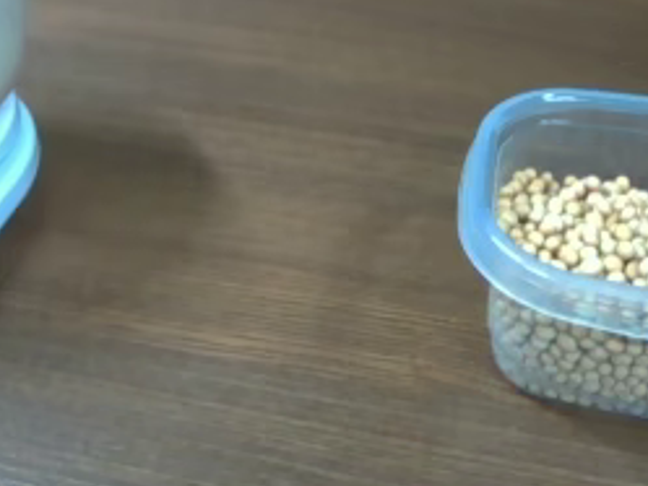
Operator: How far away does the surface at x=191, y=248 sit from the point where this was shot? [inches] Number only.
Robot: 14.2
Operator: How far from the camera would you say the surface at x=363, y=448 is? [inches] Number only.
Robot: 11.2
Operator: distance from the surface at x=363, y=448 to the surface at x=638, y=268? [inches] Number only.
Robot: 4.3
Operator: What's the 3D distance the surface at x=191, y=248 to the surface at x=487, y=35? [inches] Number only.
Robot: 9.7
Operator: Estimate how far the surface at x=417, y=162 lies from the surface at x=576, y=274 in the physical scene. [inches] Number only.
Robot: 6.8
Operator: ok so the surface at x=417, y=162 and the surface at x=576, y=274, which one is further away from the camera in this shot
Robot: surface at x=417, y=162
